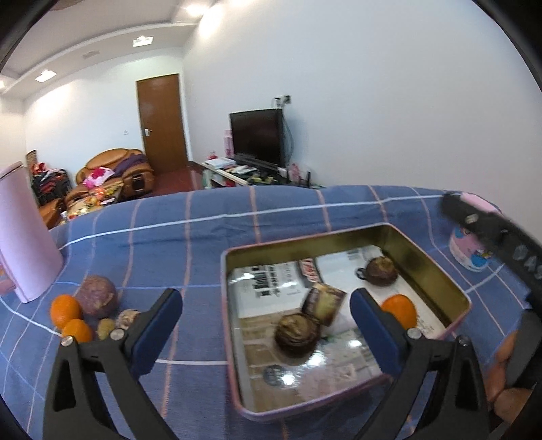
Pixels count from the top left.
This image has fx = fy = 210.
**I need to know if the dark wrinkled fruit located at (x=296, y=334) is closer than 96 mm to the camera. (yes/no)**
No.

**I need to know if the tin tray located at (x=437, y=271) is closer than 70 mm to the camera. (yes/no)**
No.

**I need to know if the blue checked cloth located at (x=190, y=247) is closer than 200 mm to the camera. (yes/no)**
No.

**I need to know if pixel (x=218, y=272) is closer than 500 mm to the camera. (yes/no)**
Yes.

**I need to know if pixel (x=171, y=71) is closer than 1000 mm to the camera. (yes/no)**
No.

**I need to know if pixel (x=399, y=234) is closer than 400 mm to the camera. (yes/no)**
Yes.

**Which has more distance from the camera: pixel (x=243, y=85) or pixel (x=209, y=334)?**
Pixel (x=243, y=85).

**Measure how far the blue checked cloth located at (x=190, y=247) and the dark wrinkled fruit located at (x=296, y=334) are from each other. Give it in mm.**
171 mm.

